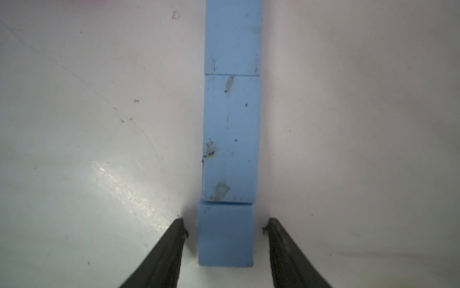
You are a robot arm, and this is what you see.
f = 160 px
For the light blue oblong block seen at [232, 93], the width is 2.8 cm.
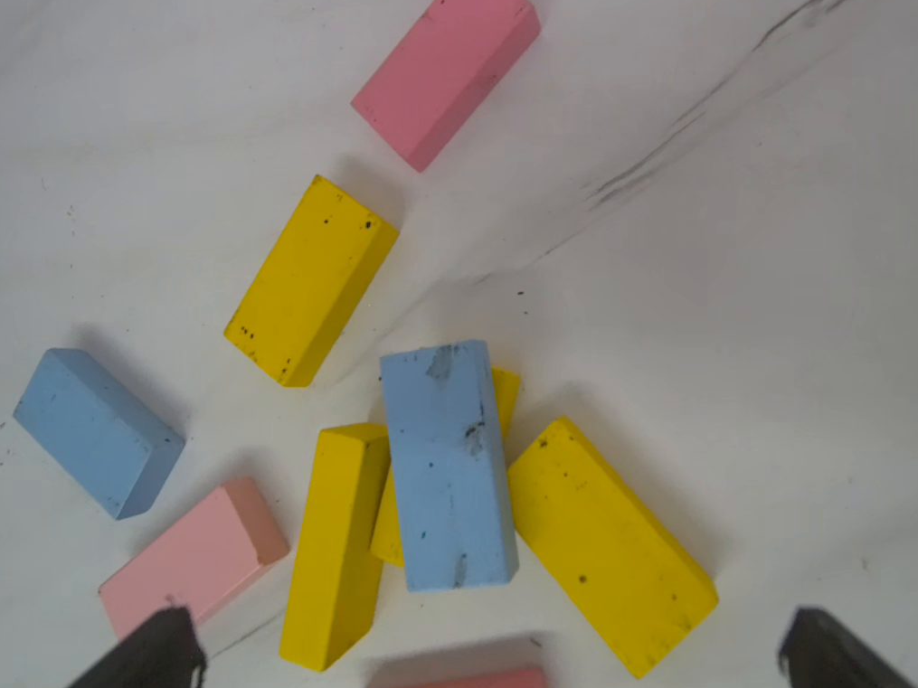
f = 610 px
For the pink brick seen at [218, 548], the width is 3.1 cm.
